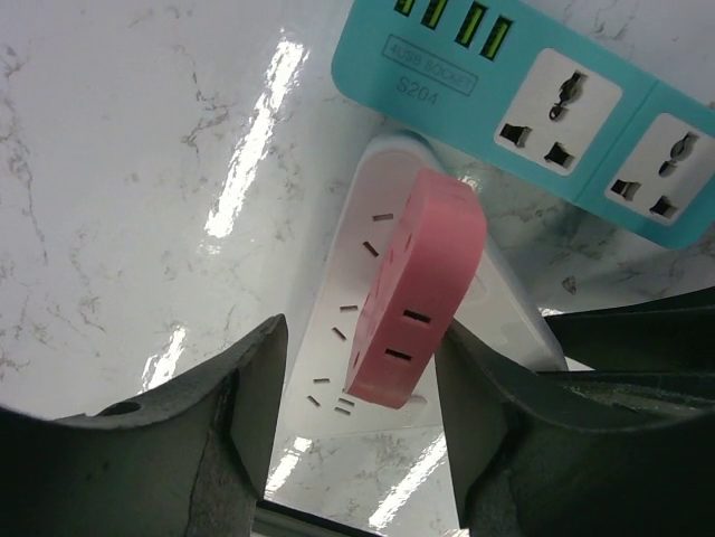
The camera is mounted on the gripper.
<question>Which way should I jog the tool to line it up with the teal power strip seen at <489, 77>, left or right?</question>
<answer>Right.</answer>
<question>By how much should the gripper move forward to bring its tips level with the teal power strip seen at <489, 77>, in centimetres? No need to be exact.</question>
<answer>6 cm.</answer>
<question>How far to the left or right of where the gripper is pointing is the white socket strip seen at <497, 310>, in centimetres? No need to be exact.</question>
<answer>Right 5 cm.</answer>
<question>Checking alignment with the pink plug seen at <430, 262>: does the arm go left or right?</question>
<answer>Right.</answer>
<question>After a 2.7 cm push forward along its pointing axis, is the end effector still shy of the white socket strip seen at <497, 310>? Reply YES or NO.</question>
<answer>NO.</answer>
